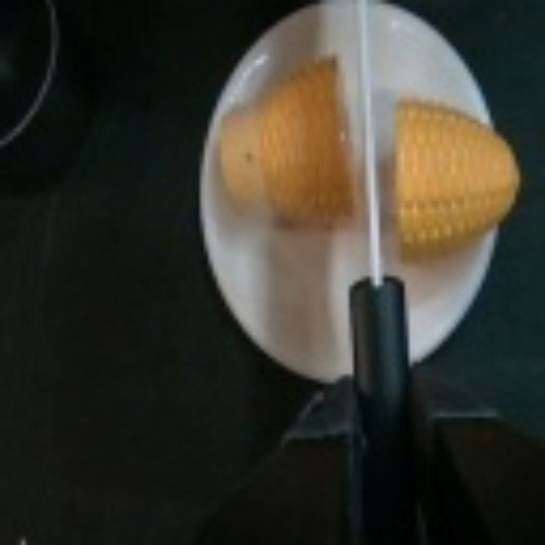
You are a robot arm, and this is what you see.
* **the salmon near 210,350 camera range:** Not visible.
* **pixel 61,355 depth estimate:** 24.8 centimetres.
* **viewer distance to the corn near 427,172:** 19.5 centimetres.
